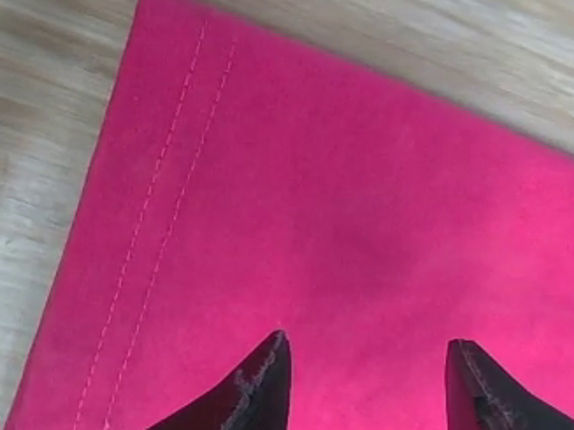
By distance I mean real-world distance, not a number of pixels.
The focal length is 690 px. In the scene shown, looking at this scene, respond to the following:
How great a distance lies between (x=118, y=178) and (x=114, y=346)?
4.1cm

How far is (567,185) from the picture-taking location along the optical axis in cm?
16.7

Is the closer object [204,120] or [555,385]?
[204,120]

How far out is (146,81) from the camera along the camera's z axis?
0.16 m

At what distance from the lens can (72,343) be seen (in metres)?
0.17

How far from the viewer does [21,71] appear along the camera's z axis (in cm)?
15.7

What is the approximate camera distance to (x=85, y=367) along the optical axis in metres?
0.17

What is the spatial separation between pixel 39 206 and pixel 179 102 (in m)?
0.04

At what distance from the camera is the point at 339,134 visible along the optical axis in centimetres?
16.1

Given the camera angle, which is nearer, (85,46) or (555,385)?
(85,46)

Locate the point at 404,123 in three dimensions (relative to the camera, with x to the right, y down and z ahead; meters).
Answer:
(0.028, -0.021, 0.161)

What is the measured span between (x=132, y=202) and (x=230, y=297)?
3.2 centimetres

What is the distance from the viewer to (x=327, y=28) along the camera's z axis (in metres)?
0.16

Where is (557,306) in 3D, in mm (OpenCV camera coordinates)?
(72, 24, 175)

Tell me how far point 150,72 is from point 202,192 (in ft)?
0.09

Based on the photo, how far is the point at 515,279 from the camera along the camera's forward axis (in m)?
0.17

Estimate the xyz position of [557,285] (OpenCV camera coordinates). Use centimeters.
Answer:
(7.1, 1.8, 17.3)

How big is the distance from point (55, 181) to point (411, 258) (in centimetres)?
8.4

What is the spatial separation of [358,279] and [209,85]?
57 millimetres

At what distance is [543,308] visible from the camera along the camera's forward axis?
17.5 cm
